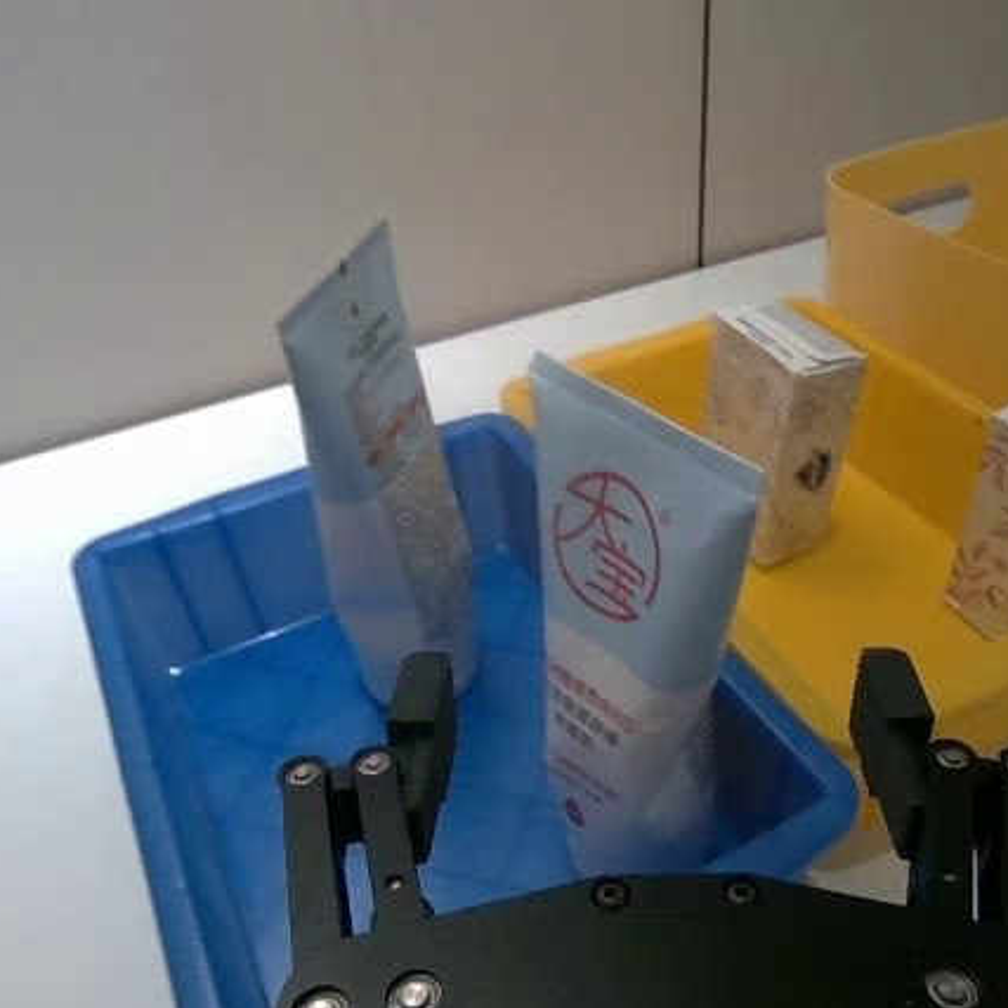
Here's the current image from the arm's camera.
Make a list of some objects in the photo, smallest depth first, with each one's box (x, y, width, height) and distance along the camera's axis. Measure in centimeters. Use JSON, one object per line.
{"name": "light blue tube", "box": [529, 354, 233, 519], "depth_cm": 20.4}
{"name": "light blue tube", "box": [279, 224, 198, 479], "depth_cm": 28.8}
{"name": "small patterned box", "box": [703, 302, 163, 262], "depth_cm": 35.2}

